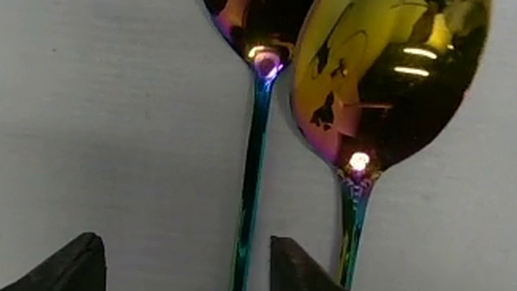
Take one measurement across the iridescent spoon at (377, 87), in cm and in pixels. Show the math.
Actual size ≈ 3.7 cm
Edges: (299, 40), (442, 127)
Size in pixels = √((442 - 299)² + (127 - 40)²) = 167 px
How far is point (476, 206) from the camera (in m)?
0.168
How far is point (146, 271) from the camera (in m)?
0.180
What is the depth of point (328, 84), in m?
0.134
